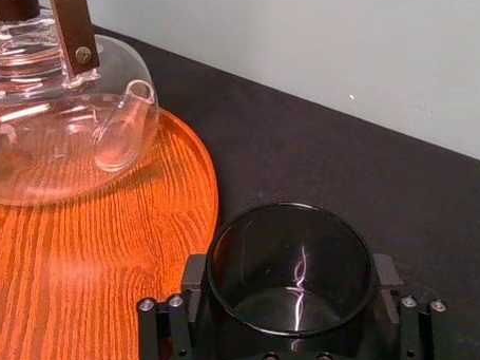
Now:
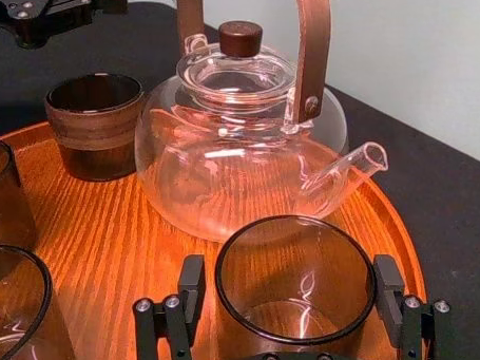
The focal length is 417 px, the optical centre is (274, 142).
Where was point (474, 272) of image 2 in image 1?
[278, 190]
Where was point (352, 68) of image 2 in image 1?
[191, 33]
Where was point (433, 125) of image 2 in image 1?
[265, 74]
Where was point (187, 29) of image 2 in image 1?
out of view
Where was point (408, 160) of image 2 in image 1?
[238, 108]
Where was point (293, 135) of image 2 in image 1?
[77, 88]
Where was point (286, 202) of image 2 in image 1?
[83, 153]
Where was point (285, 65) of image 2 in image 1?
hidden
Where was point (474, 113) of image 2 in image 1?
[293, 57]
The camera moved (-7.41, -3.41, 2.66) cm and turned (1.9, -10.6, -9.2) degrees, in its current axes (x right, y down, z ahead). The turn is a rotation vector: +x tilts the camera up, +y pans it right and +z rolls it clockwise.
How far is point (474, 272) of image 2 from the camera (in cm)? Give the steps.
Match in image 1: (278, 190)
Lens distortion: small
With the camera's turn undone = (278, 190) rotated by (-1.9, 10.6, 9.2) degrees = (347, 211)
Shift in x = 347 - 474 = -127 px
Pixels from centre = 347 - 274 = 73 px
Depth = (focal length × move right - pixels from centre × move ahead) / shift = (417 × (-7.41) - 73 × 2.66) / (-127) = (-3089.97 - 194.18) / (-127) = -3284.15 / (-127) = 25.9 cm
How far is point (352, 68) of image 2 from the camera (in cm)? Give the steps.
Match in image 1: (191, 33)
Lens distortion: small
With the camera's turn undone = (191, 33) rotated by (-1.9, 10.6, 9.2) degrees = (286, 44)
Shift in x = 286 - 352 = -66 px
Pixels from centre = 286 - 274 = 12 px
Depth = (focal length × move right - pixels from centre × move ahead) / shift = (417 × (-7.41) - 12 × 2.66) / (-66) = (-3089.97 - 31.92) / (-66) = -3121.89 / (-66) = 47.3 cm
